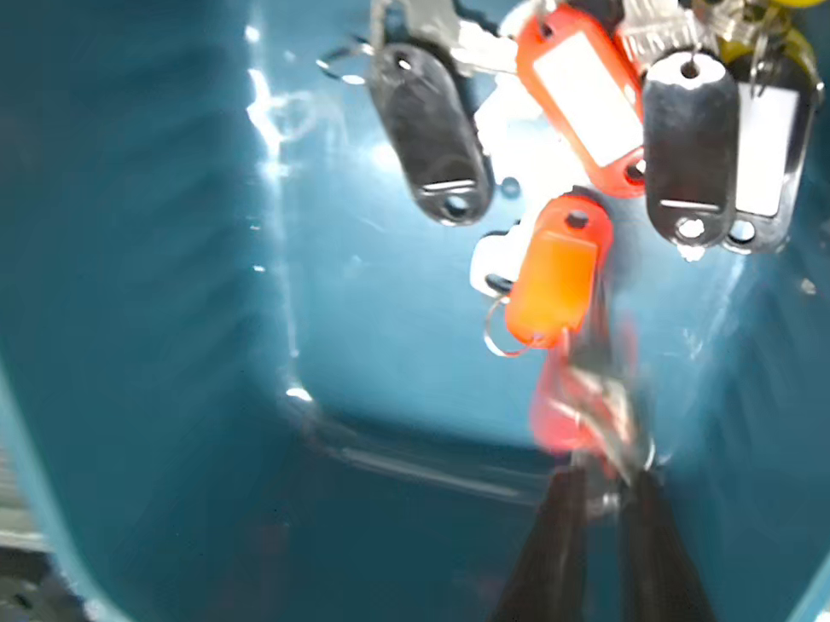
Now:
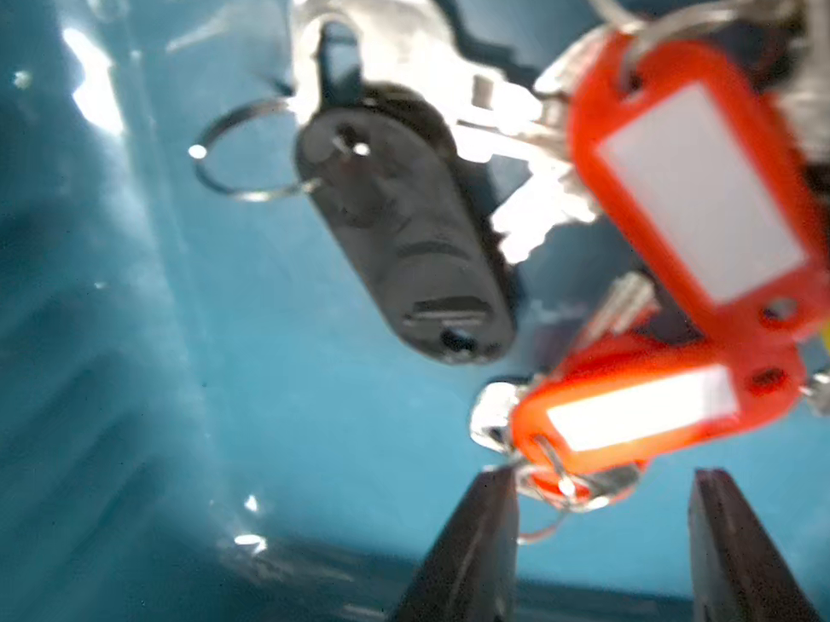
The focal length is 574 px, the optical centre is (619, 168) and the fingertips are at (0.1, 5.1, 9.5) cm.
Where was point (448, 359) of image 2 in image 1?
[449, 222]
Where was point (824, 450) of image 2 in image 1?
[699, 294]
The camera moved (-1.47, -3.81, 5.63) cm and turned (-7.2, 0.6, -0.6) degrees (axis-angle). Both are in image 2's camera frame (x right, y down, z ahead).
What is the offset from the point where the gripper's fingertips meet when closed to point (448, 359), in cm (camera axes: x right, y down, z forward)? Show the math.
Match in image 1: (449, 222)
Lens distortion: small
Without the rotation = (449, 222) rotated by (7.2, -0.6, 0.6) degrees = (443, 148)
Shift in y = 148 - 359 = -211 px
Pixels from centre = 148 - 168 = -20 px
Depth = (focal length * move down - pixels from centre * move ahead) / shift = (574 * (-3.81) - (-20) * 5.63) / (-211) = (-2186.94 - (-112.6)) / (-211) = -2074.34 / (-211) = 9.8 cm
Right of the camera ≈ -2.9 cm
Down from the camera ≈ 3.1 cm
From the fingertips = (right, down, depth) - fingertips = (-2.9, 3.1, 9.8) - (0.1, 5.1, 9.5) = (-3.0, -2.0, 0.3) cm
Between the fingers? maybe
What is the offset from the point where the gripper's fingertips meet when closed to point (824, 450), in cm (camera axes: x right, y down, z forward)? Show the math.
Match in image 1: (699, 294)
Lens distortion: small
Without the rotation = (699, 294) rotated by (7.2, -0.6, 0.6) degrees = (690, 221)
Shift in y = 221 - 450 = -229 px
Pixels from centre = 221 - 168 = 53 px
Depth = (focal length * move down - pixels from centre * move ahead) / shift = (574 * (-3.81) - 53 * 5.63) / (-229) = (-2186.94 - 298.39) / (-229) = -2485.33 / (-229) = 10.9 cm
Right of the camera ≈ 3.9 cm
Down from the camera ≈ 5.0 cm
From the fingertips = (right, down, depth) - fingertips = (3.9, 5.0, 10.9) - (0.1, 5.1, 9.5) = (3.8, -0.1, 1.4) cm
Between the fingers? maybe
